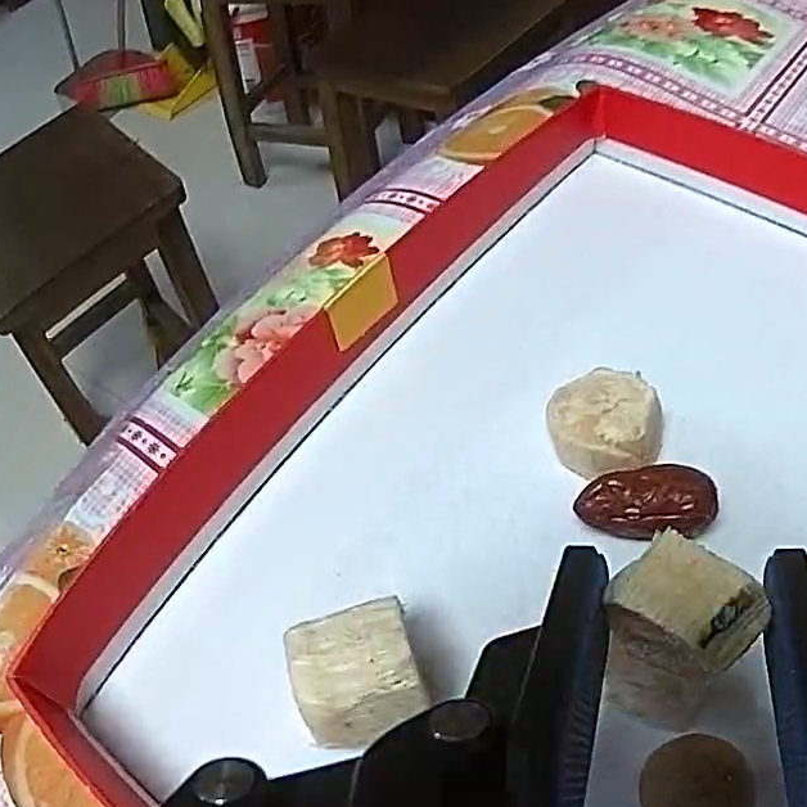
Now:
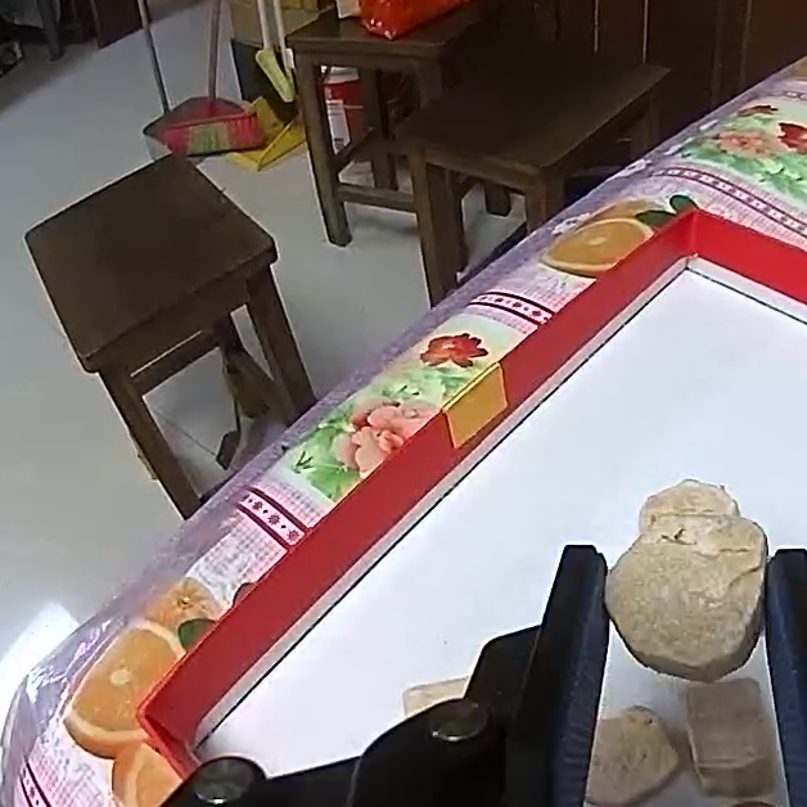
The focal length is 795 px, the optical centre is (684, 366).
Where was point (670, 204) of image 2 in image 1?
[575, 89]
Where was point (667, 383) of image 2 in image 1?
[576, 270]
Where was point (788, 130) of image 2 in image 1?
[702, 14]
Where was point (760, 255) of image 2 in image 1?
[674, 134]
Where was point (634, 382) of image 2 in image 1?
[539, 271]
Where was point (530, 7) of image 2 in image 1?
out of view
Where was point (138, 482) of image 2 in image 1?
[66, 448]
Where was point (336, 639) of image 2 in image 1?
[220, 575]
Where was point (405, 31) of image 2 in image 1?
out of view
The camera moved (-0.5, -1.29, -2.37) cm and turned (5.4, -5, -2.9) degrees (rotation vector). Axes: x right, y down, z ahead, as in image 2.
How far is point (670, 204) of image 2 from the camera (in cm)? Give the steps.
In image 1: (575, 89)
Lens distortion: too large to triangulate
Depth ≈ 33.0 cm
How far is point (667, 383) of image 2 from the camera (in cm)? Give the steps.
In image 1: (576, 270)
Lens distortion: small
Corrected for the turn = (576, 270) rotated by (-5.4, 5, 2.9) degrees = (650, 342)
Parallax in y = 342 − 383 = -41 px
Pixels from centre = 342 − 366 = -24 px
Depth = (focal length × move down − pixels from centre × move ahead) ÷ parallax = (795 × (-1.29) − (-24) × (-2.37)) ÷ (-41) = (-1025.55 − 56.88) ÷ (-41) = -1082.43 ÷ (-41) = 26.4 cm
